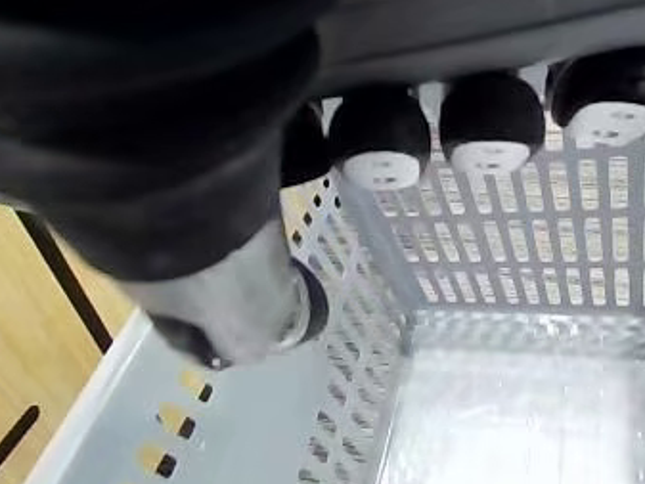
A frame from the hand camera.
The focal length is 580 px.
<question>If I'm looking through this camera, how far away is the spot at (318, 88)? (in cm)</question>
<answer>Approximately 9.2 cm</answer>
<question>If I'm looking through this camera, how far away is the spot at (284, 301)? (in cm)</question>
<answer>Approximately 9.3 cm</answer>
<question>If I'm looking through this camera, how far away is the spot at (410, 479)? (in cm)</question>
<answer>Approximately 35.3 cm</answer>
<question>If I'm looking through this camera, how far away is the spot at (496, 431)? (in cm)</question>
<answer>Approximately 34.9 cm</answer>
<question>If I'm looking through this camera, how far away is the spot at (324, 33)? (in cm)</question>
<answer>Approximately 8.0 cm</answer>
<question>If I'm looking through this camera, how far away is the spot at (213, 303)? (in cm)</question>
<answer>Approximately 8.4 cm</answer>
